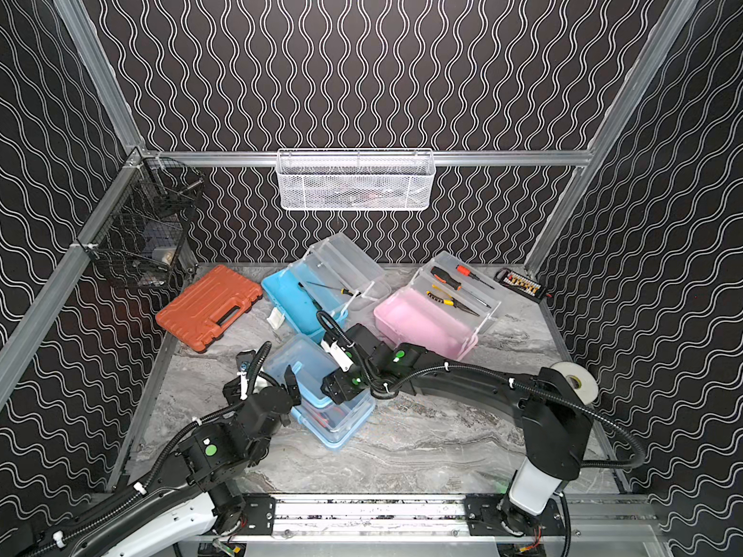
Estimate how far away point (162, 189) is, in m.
1.005
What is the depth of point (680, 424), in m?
0.702
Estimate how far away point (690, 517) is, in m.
0.673
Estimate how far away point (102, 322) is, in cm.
81.0
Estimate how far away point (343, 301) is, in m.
1.022
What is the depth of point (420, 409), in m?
0.911
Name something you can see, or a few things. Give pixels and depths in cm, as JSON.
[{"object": "pink toolbox", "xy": [444, 307], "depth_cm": 102.2}, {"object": "black bit set case", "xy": [526, 285], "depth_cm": 114.8}, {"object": "red tool case", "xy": [196, 317], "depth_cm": 102.7}, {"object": "thin yellow screwdriver", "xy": [343, 291], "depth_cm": 104.6}, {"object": "black orange screwdriver", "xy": [443, 276], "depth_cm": 102.7}, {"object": "red small screwdriver", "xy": [465, 271], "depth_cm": 104.6}]
